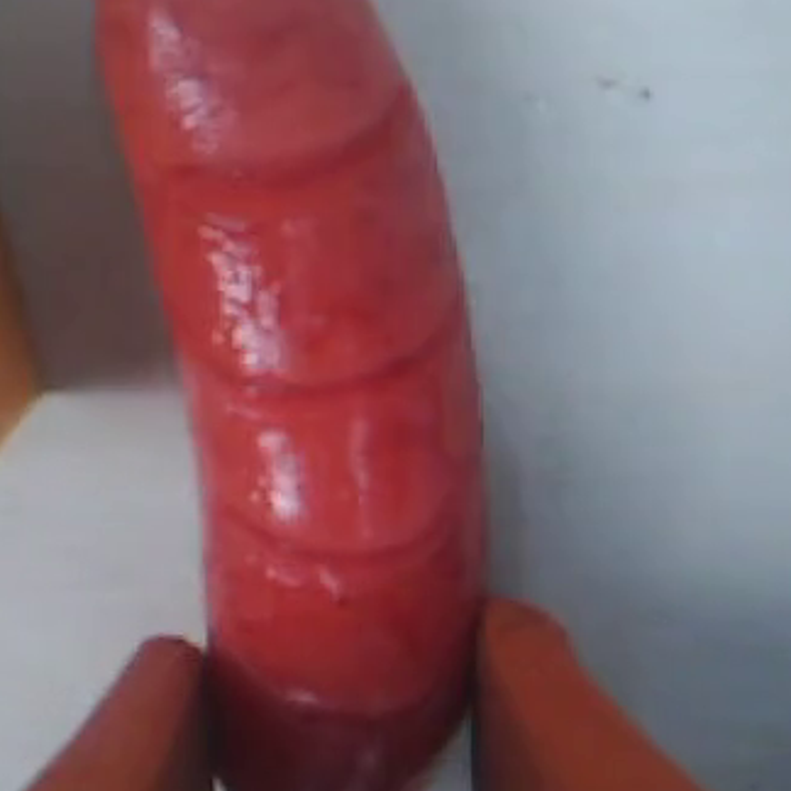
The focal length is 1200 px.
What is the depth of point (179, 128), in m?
0.098
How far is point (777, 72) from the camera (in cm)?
12.5
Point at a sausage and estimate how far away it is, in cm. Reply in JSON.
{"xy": [277, 147], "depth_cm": 9.7}
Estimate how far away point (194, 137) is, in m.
0.097
